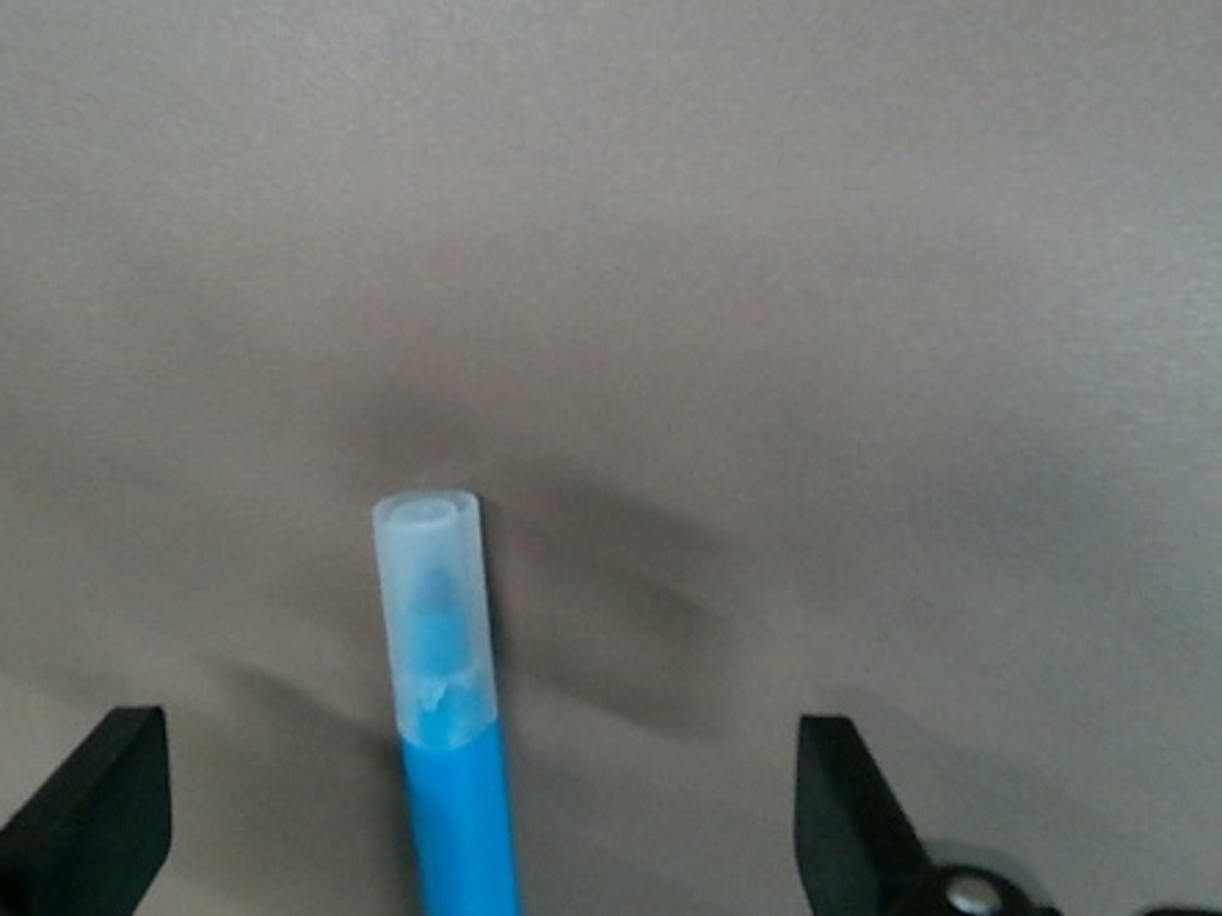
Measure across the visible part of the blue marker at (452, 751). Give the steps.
True span ≈ 1.5 cm
Endpoints: (403, 757), (499, 747)
Span in the image = √((499 − 403)² + (757 − 747)²) = 97 px
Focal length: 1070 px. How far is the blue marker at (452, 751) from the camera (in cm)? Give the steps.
Distance from the camera = focal length × true span ÷ span in the image = 1070 × 1.5 ÷ 97 = 16.5 cm
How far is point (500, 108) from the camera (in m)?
0.15
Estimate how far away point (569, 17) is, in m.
0.15
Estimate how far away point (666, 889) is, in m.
0.18
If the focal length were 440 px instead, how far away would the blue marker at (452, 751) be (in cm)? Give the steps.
Distance from the camera = focal length × true span ÷ span in the image = 440 × 1.5 ÷ 97 = 6.8 cm
